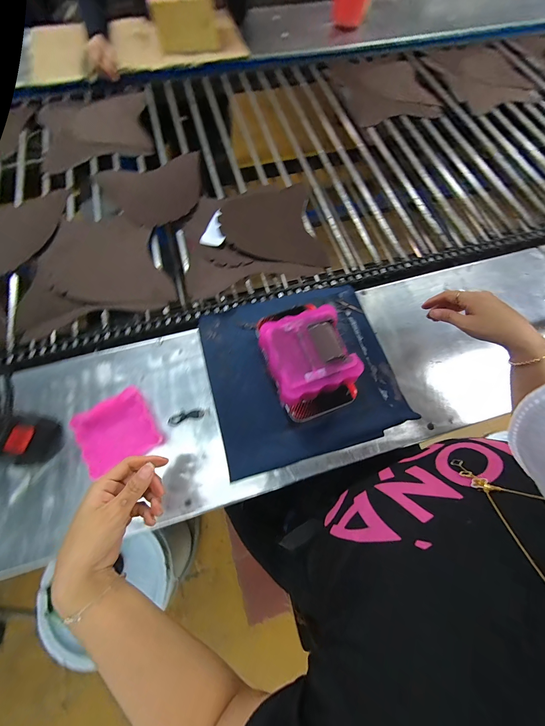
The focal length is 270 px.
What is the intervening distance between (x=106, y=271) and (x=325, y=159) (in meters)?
0.60

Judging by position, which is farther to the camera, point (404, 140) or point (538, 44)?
point (538, 44)

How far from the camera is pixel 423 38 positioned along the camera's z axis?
887mm

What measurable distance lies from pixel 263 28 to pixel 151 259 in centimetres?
103.8

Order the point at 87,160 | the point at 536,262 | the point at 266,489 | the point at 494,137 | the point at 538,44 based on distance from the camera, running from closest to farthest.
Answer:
the point at 266,489 < the point at 536,262 < the point at 87,160 < the point at 494,137 < the point at 538,44

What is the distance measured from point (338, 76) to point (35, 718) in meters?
2.39

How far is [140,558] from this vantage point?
653 millimetres

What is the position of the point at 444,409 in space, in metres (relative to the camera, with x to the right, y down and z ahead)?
(0.286, 0.077, 0.452)

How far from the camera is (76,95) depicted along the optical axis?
2.505 feet

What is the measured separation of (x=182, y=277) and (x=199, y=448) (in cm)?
34.5

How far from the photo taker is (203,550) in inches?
40.71

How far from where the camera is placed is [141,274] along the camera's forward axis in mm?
549

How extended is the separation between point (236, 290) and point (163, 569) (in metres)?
0.69

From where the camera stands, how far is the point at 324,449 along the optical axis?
0.42 meters

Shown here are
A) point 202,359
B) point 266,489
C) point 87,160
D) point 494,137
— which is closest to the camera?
point 266,489

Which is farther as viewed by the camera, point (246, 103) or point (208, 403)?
point (246, 103)

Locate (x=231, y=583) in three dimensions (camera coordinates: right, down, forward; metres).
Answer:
(-0.153, 0.821, 1.009)

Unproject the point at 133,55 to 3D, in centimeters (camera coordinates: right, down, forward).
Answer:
(-43.9, -97.4, 86.0)

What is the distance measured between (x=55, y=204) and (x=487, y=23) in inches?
59.36

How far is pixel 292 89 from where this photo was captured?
817 millimetres

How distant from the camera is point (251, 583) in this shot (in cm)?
94.8

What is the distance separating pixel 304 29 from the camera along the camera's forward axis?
882mm

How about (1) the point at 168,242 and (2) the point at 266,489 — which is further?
(1) the point at 168,242
